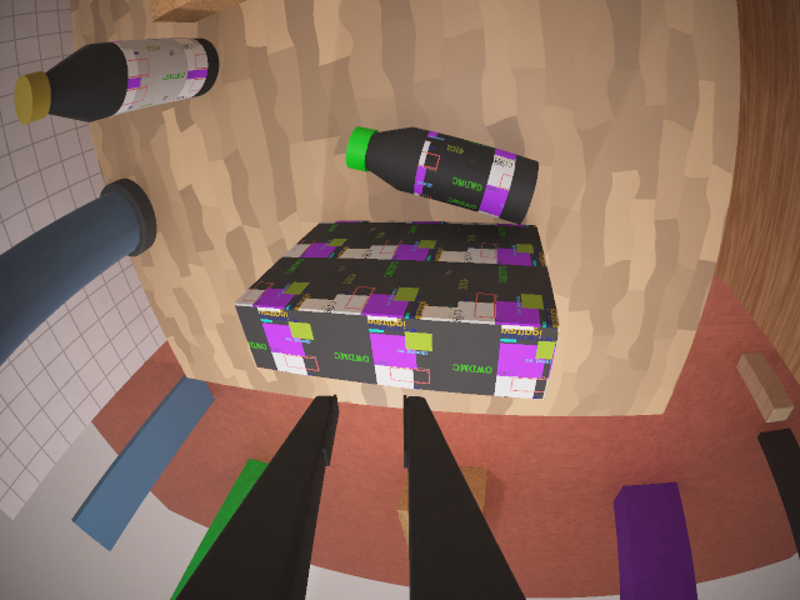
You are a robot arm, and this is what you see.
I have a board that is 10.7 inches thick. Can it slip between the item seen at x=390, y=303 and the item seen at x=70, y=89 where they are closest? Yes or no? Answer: No
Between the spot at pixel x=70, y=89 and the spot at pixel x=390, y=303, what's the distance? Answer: 9.0 inches
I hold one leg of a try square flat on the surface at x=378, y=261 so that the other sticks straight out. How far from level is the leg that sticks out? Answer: 0 deg
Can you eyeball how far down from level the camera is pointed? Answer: 55 deg
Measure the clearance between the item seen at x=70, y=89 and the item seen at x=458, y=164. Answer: 5.5 inches
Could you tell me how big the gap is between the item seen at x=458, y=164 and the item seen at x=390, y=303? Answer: 0.4 inches
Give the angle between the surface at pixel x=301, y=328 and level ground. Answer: 0 deg
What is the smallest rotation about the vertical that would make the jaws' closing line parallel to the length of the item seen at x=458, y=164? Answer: 11 deg
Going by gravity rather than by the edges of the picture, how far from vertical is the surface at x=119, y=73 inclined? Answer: 0 deg
